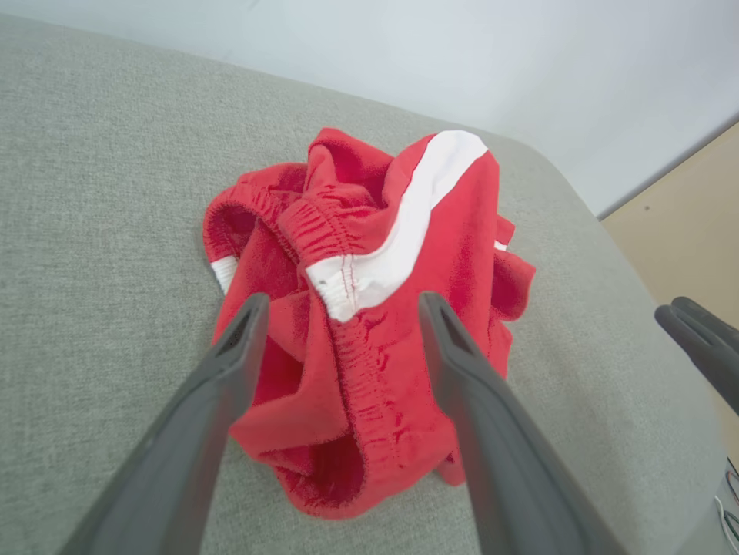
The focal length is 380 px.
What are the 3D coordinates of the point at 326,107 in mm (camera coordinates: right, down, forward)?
(-40, -159, 353)

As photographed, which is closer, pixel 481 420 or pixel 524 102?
pixel 481 420

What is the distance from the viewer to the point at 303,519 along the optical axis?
150 millimetres

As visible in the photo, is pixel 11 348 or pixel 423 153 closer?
pixel 11 348

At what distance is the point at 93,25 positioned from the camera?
0.360 m

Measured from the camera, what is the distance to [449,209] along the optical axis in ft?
0.728

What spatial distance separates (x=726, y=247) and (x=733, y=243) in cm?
1.9

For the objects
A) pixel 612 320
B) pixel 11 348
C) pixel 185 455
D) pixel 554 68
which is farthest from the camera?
pixel 554 68

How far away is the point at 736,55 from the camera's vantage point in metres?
0.804

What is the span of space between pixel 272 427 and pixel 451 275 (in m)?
0.125

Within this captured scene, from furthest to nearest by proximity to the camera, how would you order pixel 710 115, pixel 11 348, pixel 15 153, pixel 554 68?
1. pixel 710 115
2. pixel 554 68
3. pixel 15 153
4. pixel 11 348

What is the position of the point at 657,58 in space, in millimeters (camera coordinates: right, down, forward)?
(546, -415, 737)

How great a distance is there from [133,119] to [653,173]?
1.315m

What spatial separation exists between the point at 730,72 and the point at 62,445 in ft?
4.155

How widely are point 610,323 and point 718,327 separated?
0.230 meters

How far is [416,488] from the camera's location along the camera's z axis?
0.187 meters

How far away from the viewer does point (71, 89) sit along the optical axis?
20.3 cm

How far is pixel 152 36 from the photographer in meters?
0.394

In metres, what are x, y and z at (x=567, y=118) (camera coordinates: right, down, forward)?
(0.399, -0.321, 0.786)

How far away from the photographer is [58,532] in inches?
4.14

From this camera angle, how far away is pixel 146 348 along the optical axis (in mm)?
147

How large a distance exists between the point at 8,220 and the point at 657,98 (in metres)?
1.098

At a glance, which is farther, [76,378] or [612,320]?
[612,320]
